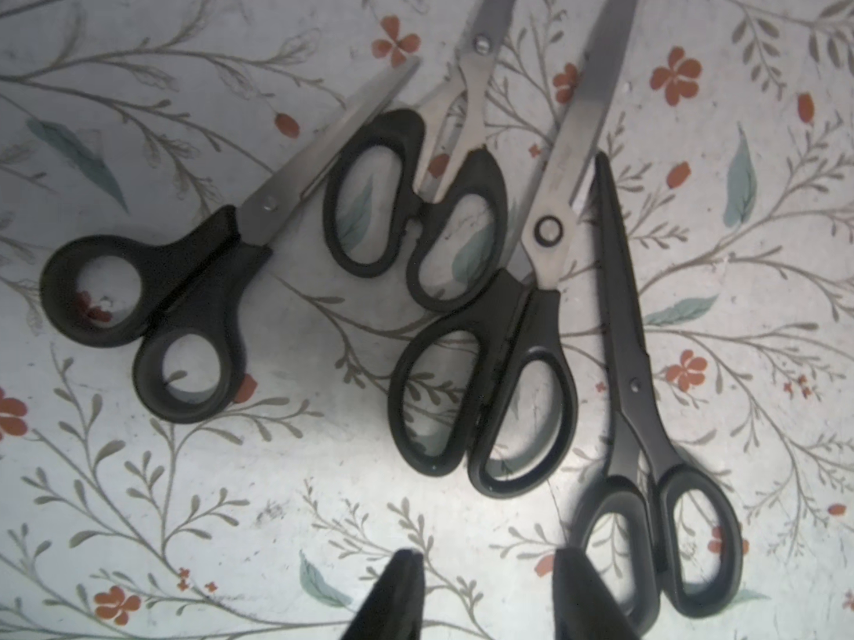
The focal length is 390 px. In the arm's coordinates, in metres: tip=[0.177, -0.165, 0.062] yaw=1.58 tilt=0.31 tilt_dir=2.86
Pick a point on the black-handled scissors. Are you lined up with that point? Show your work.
Black-handled scissors: pixel (195, 273)
Spot straight below the gripper: (471, 475)
Offset right in the picture: about -0.087 m
Offset up in the picture: about 0.067 m
Picture right, in the arm's axes = (cos(yaw), sin(yaw)) = (cos(1.58), sin(1.58)) = (-0.009, 1.000)
Picture up, in the arm's axes = (-sin(yaw), cos(yaw)) = (-1.000, -0.009)
Move = offset right * picture right + offset up * picture up = -0.087 * (-0.009, 1.000) + 0.067 * (-1.000, -0.009) = (-0.066, -0.088) m
Goal = tip + move = (0.177, -0.165) + (-0.066, -0.088) = (0.111, -0.253) m
Length of the move = sqrt((-0.066)^2 + (-0.088)^2) = 0.110 m
Lined up (within 0.02 m)? 0.110 >= 0.02, so no
